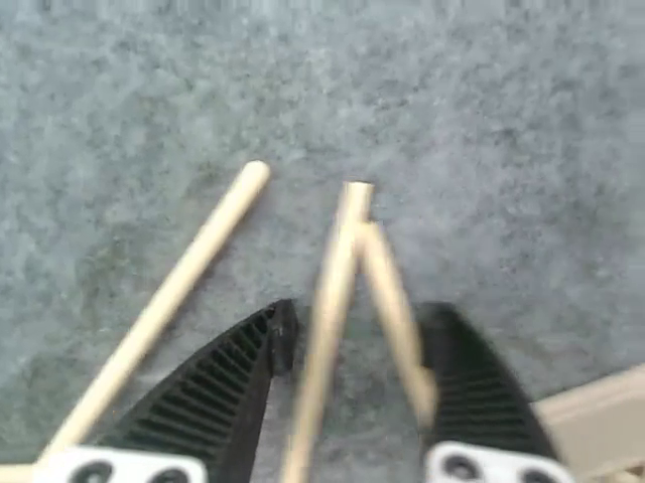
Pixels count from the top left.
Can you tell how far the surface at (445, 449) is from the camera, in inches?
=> I'd say 3.0 in.
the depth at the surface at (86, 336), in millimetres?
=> Around 111 mm.
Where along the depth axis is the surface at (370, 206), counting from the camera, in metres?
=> I'd say 0.110 m.
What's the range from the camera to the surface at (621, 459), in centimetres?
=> Roughly 10.4 cm.
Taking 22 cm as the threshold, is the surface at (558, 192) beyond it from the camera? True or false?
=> False
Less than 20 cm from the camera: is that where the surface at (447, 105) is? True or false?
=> True
